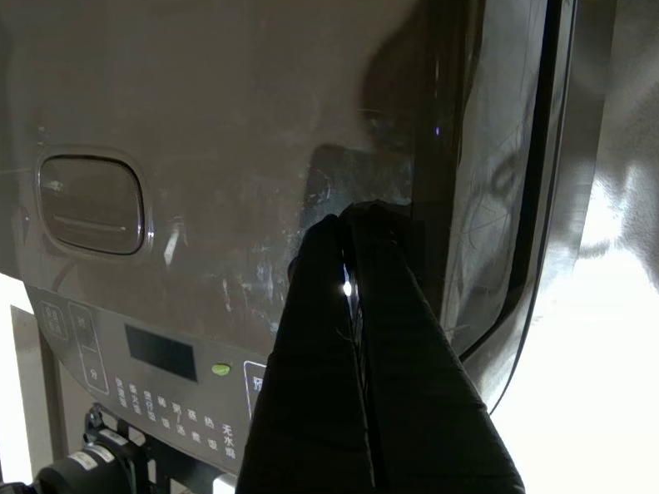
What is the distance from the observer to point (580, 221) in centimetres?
29.2

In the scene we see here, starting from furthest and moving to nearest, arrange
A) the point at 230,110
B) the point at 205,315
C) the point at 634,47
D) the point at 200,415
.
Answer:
the point at 634,47
the point at 200,415
the point at 205,315
the point at 230,110

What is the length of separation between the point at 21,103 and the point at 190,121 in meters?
0.091

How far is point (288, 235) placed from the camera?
5.88 inches

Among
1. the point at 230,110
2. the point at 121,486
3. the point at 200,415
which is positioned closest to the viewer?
the point at 230,110

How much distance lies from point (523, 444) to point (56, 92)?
1.053 feet

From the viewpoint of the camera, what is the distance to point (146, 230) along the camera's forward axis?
18.2 cm

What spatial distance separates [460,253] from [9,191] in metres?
0.192

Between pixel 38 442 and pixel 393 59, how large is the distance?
96.5cm

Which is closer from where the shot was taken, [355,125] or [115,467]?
[355,125]

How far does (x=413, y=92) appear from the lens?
122 millimetres

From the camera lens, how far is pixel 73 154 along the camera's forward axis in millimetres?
192

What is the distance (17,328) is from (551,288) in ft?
2.561

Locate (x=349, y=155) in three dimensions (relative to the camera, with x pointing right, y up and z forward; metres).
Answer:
(0.005, 0.023, 0.134)

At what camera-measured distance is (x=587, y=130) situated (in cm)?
27.7

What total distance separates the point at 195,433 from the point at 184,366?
35 mm

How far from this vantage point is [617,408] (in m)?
0.304

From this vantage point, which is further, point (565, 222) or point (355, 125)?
point (565, 222)

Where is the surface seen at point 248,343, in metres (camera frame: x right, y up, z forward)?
(-0.026, -0.031, 0.172)

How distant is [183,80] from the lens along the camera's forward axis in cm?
15.7

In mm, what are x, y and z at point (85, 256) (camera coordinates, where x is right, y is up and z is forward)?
(-95, -4, 206)

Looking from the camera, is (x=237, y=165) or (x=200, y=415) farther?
(x=200, y=415)

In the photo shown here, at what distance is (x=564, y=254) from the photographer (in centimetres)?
29.9
